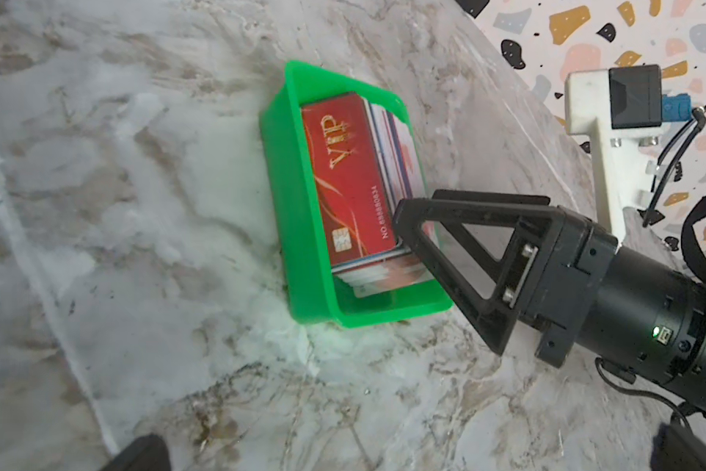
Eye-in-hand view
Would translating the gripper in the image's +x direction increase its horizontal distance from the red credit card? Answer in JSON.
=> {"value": true}
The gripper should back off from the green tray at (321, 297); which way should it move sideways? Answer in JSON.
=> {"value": "right"}
